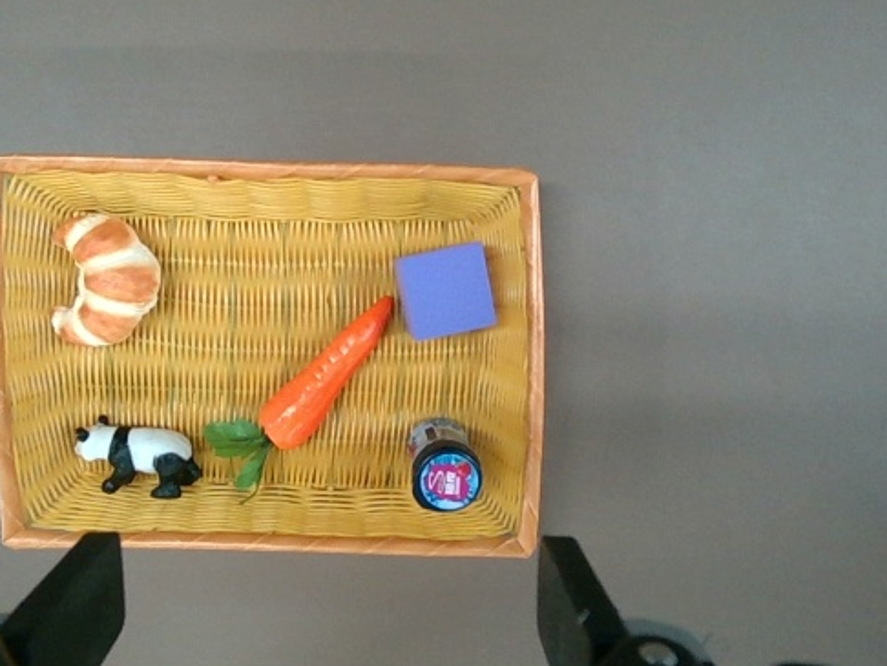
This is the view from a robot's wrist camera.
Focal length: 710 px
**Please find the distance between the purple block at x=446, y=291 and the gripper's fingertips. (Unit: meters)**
That's about 0.349 m.

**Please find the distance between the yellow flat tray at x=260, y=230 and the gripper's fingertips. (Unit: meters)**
That's about 0.420 m.

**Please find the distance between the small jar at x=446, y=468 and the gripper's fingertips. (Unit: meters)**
That's about 0.332 m.

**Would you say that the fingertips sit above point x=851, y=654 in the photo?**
Yes.

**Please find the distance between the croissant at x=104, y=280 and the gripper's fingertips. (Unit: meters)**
That's about 0.398 m.

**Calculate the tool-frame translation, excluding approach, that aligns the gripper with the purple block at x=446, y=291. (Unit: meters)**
The in-plane displacement from the gripper axis to the purple block at x=446, y=291 amounts to 0.060 m to the right and 0.046 m up.

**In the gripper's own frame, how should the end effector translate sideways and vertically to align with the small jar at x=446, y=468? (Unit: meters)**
To line the gripper up with the small jar at x=446, y=468 in its own frame, it should move 0.059 m to the right and 0.074 m down.

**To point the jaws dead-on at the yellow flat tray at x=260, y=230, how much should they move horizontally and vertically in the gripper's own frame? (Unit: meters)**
Move 0.080 m to the left and 0.090 m up.

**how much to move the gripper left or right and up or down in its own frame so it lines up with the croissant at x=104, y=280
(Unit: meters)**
To center the croissant at x=104, y=280 on the tool axis, the gripper moves 0.184 m to the left and 0.054 m up.

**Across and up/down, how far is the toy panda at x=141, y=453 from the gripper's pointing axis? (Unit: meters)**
To center the toy panda at x=141, y=453 on the tool axis, the gripper moves 0.168 m to the left and 0.079 m down.

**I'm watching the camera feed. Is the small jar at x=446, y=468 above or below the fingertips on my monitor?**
In the photo, the small jar at x=446, y=468 is above the fingertips.

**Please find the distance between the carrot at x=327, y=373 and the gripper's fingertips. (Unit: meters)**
That's about 0.373 m.

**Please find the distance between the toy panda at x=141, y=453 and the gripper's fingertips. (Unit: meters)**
That's about 0.412 m.

